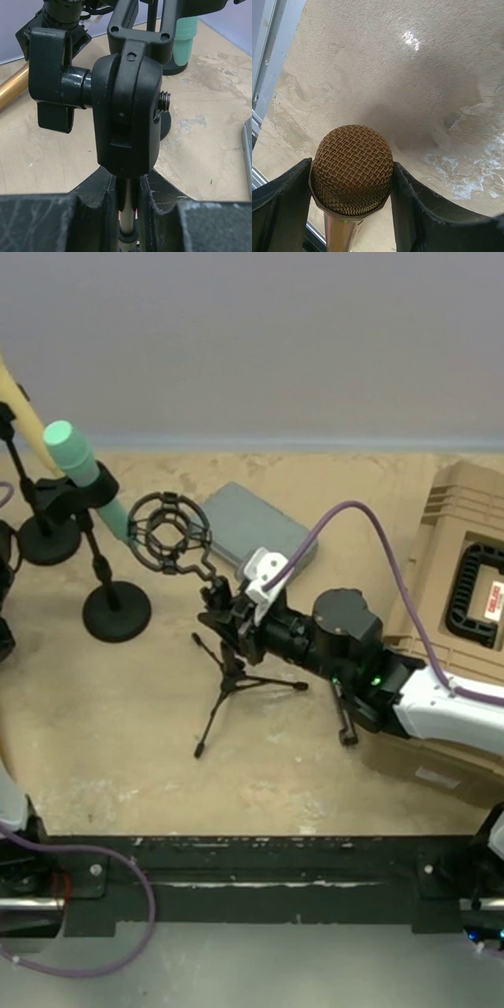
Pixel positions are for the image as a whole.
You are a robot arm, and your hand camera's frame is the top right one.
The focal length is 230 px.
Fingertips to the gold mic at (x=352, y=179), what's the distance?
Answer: 2.7 cm
